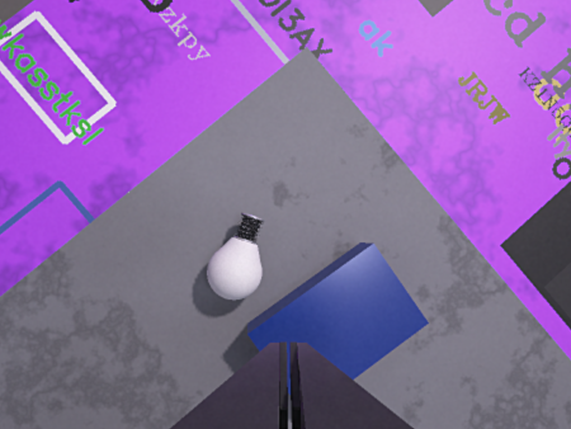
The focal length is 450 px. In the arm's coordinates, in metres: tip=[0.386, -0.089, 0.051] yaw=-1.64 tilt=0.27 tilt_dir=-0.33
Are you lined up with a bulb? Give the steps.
Bulb: pixel (237, 262)
Spot straight below the gripper: (272, 301)
Error right in the image ≈ -0.015 m
Error up in the image ≈ 0.021 m
Image right, in the arm's axes = (cos(yaw), sin(yaw)) = (cos(-1.64), sin(-1.64)) = (-0.069, -0.998)
Image up, in the arm's axes = (-sin(yaw), cos(yaw)) = (0.998, -0.069)
Move = error right × image right + error up × image up = -0.015 × (-0.069, -0.998) + 0.021 × (0.998, -0.069) = (0.022, 0.014) m
Goal = tip + move = (0.386, -0.089) + (0.022, 0.014) = (0.408, -0.075) m
Length of the move = √(0.022² + 0.014²) = 0.026 m
Lined up (within 0.02 m)? 0.026 ≥ 0.02, so no
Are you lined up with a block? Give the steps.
Block: pixel (344, 312)
Spot straight below the gripper: (272, 301)
Error right in the image ≈ 0.031 m
Error up in the image ≈ -0.002 m
Image right, in the arm's axes = (cos(yaw), sin(yaw)) = (cos(-1.64), sin(-1.64)) = (-0.069, -0.998)
Image up, in the arm's axes = (-sin(yaw), cos(yaw)) = (0.998, -0.069)
Move = error right × image right + error up × image up = 0.031 × (-0.069, -0.998) + (-0.002) × (0.998, -0.069) = (-0.004, -0.031) m
Goal = tip + move = (0.386, -0.089) + (-0.004, -0.031) = (0.382, -0.120) m
Length of the move = √((-0.004)² + (-0.031)²) = 0.031 m
Lined up (within 0.02 m)? 0.031 ≥ 0.02, so no
